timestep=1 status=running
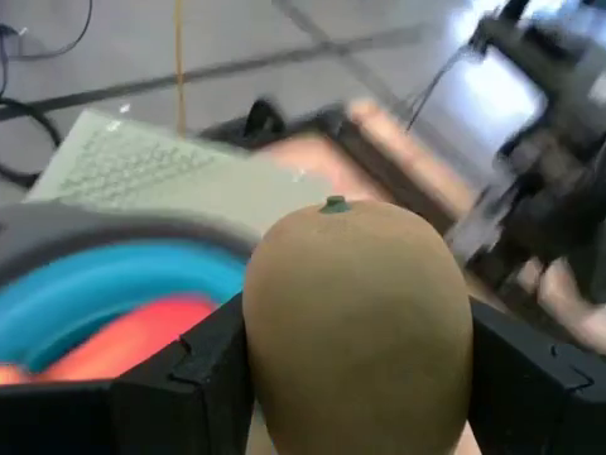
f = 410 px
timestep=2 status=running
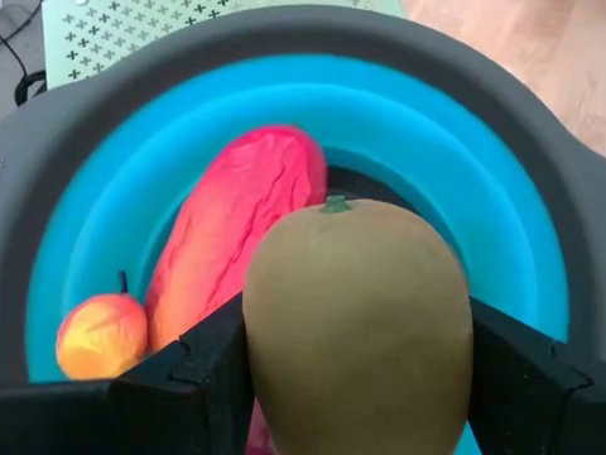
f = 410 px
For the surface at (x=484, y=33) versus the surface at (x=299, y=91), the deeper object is the surface at (x=484, y=33).
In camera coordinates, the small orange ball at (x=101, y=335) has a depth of 13.4 cm.
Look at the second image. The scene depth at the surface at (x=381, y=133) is 17.7 cm.
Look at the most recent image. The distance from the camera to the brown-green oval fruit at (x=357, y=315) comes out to 7.1 cm.
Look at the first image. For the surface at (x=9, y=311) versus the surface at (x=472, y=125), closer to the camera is the surface at (x=9, y=311).
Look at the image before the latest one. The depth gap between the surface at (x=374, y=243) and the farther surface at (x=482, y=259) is 53.3 cm.
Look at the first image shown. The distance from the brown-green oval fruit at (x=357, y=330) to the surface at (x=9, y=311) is 19.4 cm.
